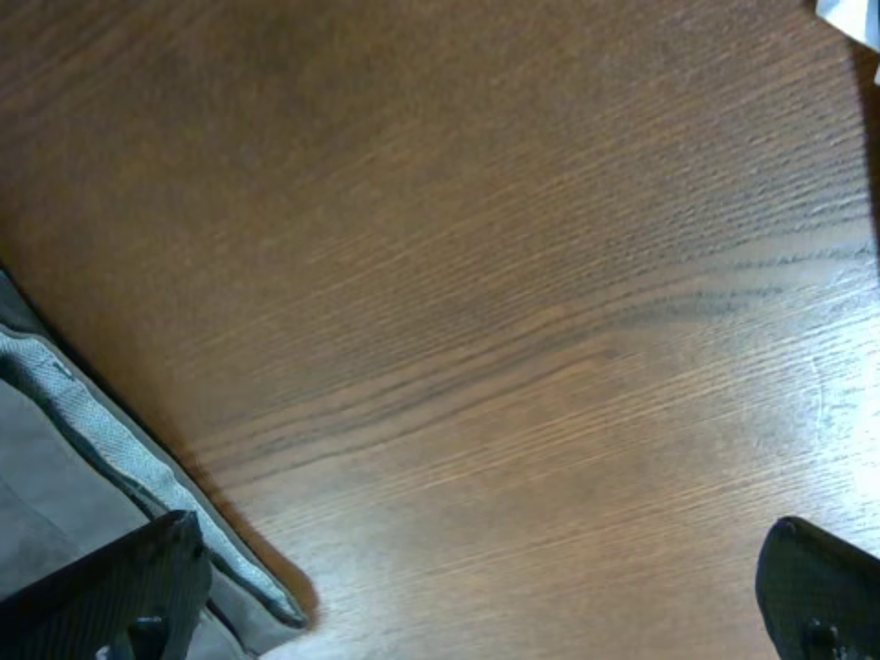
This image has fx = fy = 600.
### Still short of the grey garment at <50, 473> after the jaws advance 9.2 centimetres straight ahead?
yep

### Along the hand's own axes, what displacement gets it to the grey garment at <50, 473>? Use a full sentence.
Measured from the fingertips in the gripper's frame, the grey garment at <50, 473> lies 21.0 centimetres left, 11.2 centimetres down and 15.7 centimetres forward.

